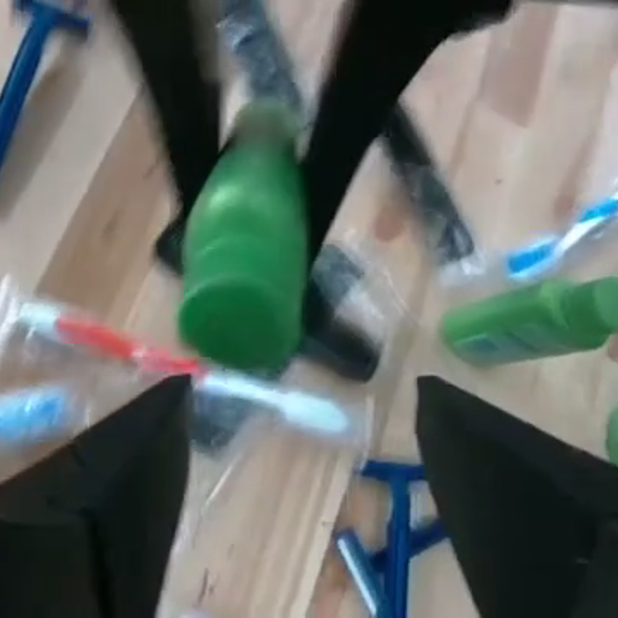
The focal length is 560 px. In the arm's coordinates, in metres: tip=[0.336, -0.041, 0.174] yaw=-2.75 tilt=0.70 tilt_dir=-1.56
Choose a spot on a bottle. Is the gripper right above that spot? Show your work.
Bottle: pixel (244, 242)
Spot straight below the gripper: (175, 454)
Offset right in the image ≈ -0.016 m (as if seen from straight overhead; perspective puts the point's pixel right of the landing spot)
Offset up in the image ≈ 0.029 m
Image right, in the arm's axes = (cos(yaw), sin(yaw)) = (cos(-2.75), sin(-2.75)) = (-0.924, -0.382)
Image up, in the arm's axes = (-sin(yaw), cos(yaw)) = (0.382, -0.924)
Move = offset right · image right + offset up · image up = -0.016 · (-0.924, -0.382) + 0.029 · (0.382, -0.924) = (0.026, -0.021) m
New position = tip + move = (0.336, -0.041) + (0.026, -0.021) = (0.362, -0.062) m
Length of the move = √(0.026² + (-0.021)²) = 0.033 m
Lined up (within 0.02 m)? 0.033 ≥ 0.02, so no
